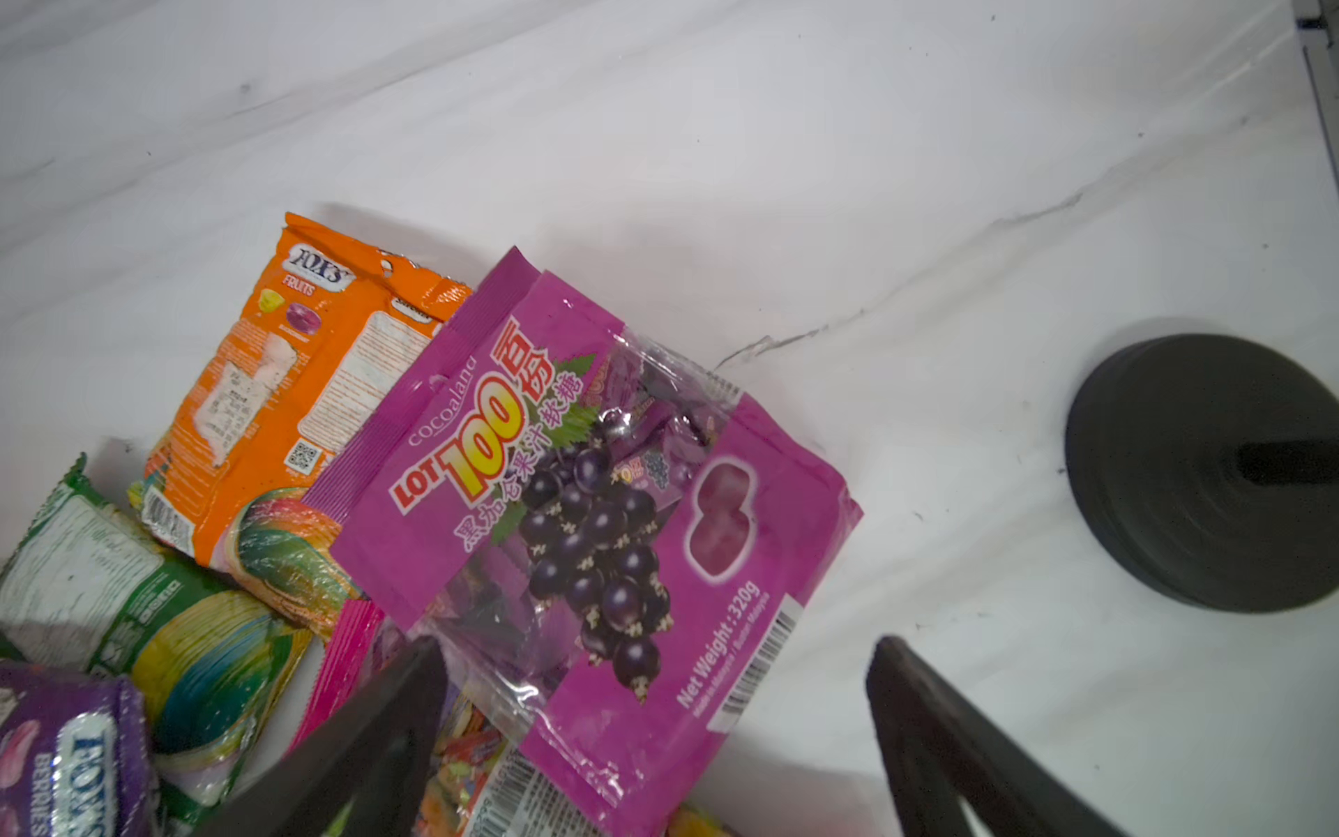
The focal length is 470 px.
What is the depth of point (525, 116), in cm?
26.6
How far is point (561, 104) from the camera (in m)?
0.267
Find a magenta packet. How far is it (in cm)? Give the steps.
Location: (607, 489)
Edge pixels: (427, 403), (758, 683)
Apparent span = sqrt((758 - 427)^2 + (683 - 403)^2) = 434 px
Actual span: about 15.9 cm
Distance from the camera = focal length * actual span / apparent span = 470 * 15.9 / 434 = 17.2 cm
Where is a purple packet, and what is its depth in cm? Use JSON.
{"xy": [100, 786], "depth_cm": 15.8}
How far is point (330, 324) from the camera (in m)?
0.219
